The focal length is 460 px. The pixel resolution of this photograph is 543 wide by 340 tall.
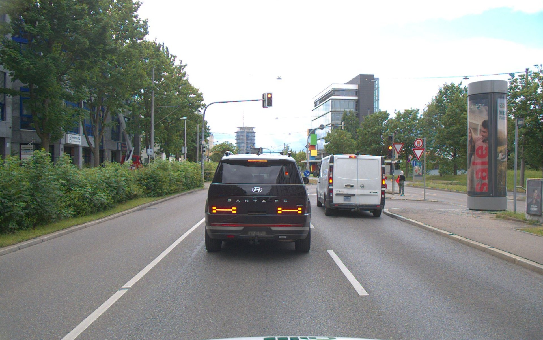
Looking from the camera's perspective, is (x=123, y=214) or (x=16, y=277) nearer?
(x=16, y=277)

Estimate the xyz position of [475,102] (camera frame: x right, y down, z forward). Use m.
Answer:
(7.85, -2.40, 17.93)

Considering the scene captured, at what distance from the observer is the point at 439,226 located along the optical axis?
11.7 m

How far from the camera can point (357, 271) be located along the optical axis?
6.90 meters

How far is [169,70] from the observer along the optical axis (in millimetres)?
48538

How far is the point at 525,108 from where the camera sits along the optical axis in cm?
4004

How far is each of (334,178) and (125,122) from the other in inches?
1465

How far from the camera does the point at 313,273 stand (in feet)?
22.0

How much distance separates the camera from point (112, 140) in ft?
155

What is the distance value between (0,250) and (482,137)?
16.3 meters

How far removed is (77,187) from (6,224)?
391 centimetres

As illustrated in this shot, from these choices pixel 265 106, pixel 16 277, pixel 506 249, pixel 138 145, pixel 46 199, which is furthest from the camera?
pixel 138 145

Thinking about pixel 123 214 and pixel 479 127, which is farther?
pixel 479 127

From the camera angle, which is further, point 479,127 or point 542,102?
point 542,102

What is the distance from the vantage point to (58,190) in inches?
465

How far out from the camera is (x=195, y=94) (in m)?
60.7

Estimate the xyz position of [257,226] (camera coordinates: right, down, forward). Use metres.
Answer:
(-0.29, 0.90, 7.32)

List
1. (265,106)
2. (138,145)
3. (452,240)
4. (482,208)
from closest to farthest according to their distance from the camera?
(452,240)
(482,208)
(265,106)
(138,145)

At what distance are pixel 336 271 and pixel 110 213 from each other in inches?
412

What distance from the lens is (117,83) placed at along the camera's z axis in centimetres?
3110

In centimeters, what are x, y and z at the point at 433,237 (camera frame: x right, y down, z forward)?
(362, 154, 1050)

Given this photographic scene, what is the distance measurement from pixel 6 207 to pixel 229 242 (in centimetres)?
508

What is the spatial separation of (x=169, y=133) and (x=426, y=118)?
1467 inches
